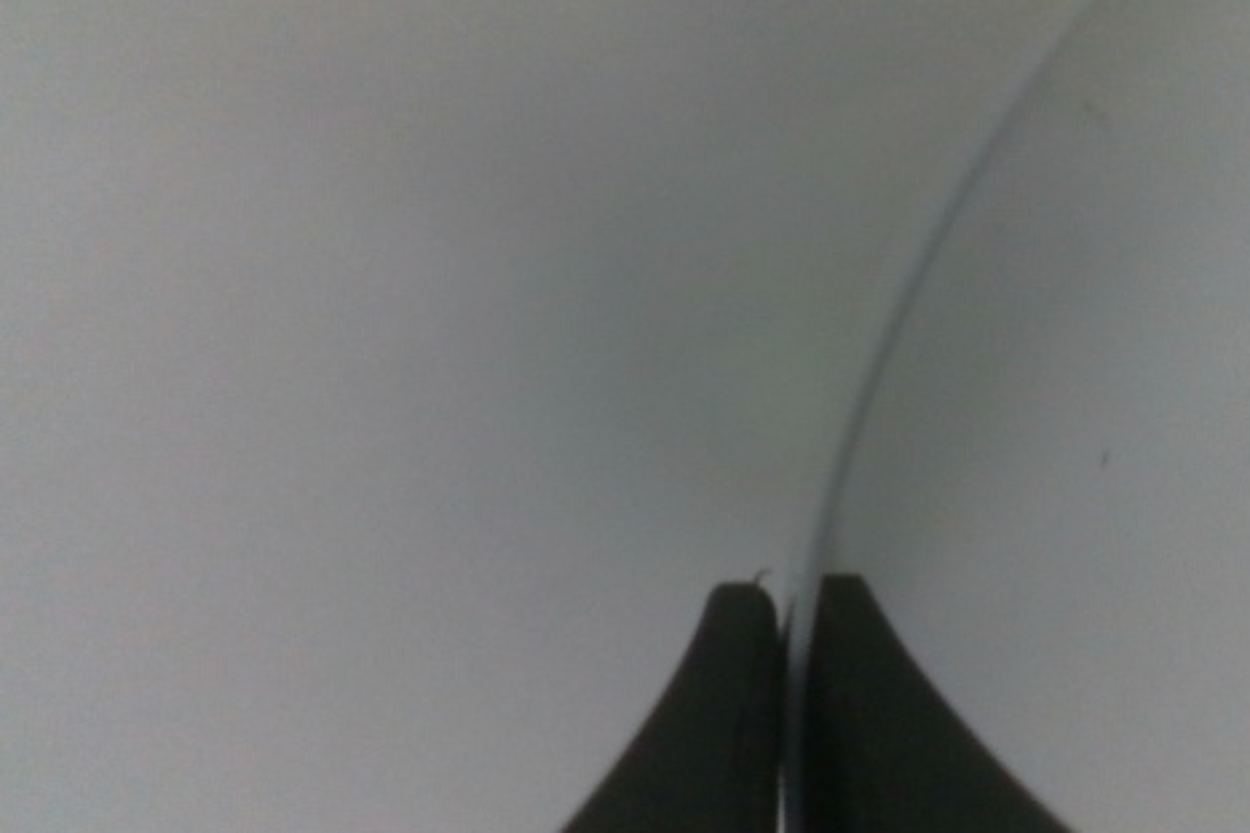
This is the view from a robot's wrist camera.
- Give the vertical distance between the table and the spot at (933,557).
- Its height is 1.2in.
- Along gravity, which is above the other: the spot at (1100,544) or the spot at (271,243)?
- It's the spot at (1100,544).
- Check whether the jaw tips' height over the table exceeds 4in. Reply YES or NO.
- NO
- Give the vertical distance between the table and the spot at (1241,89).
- Its height is 1.2in.
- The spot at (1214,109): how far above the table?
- It's 1.2in up.
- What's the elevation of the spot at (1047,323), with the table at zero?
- It's 1.1in up.
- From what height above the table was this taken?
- It's 6.8in up.
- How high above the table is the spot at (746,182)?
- It's 0.0in up.
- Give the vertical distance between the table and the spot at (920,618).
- It's 1.2in up.
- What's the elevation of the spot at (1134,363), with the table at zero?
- Its height is 1.2in.
